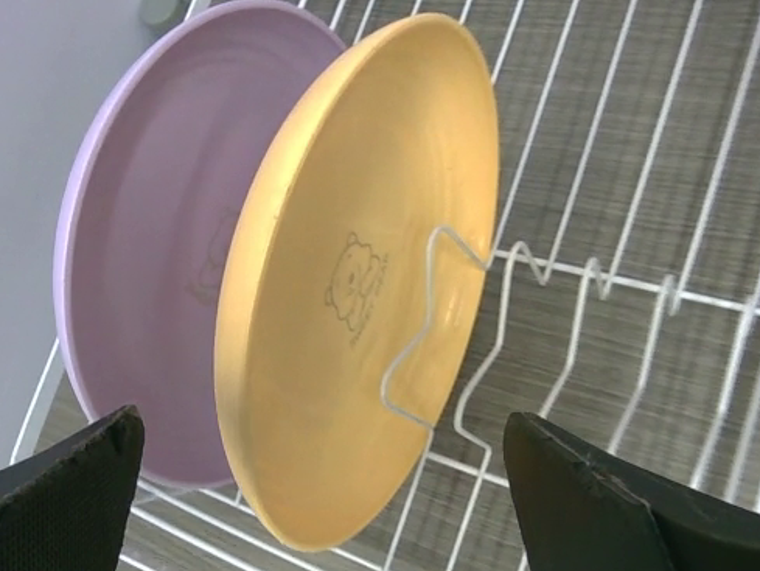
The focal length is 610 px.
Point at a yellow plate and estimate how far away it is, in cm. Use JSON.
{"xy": [384, 154], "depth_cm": 22.5}
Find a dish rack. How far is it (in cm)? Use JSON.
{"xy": [661, 305], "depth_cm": 29.5}
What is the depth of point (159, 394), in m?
0.24
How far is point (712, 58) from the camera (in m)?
0.31
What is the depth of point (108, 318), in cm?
20.8
